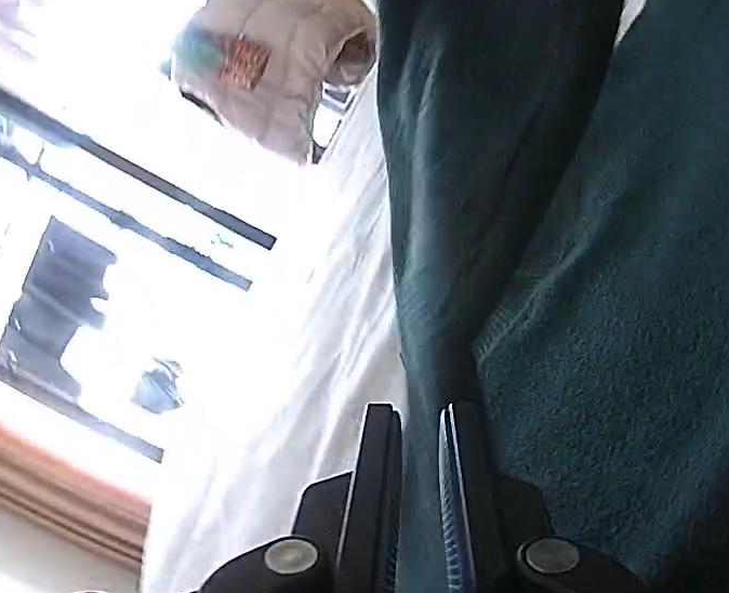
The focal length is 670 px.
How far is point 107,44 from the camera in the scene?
2769mm

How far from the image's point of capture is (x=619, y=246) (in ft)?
0.64

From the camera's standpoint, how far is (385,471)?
10.3 centimetres

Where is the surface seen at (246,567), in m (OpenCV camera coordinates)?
(-0.016, 0.034, 0.078)

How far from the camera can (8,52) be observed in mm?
2653

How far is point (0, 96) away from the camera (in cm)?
264.8

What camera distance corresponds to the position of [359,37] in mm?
2046

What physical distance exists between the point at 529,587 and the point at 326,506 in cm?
3.5

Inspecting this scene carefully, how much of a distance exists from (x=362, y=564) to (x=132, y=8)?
3.24 m

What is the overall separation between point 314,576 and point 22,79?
3.23 metres

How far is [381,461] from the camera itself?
0.10 metres

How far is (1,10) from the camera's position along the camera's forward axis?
2630 millimetres

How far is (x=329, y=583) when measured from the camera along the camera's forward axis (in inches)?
3.14

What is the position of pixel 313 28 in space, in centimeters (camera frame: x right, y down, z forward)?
(-17.7, -86.2, 200.2)

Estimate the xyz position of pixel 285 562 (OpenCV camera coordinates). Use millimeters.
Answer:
(-11, 34, 79)

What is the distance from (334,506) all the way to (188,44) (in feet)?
7.31
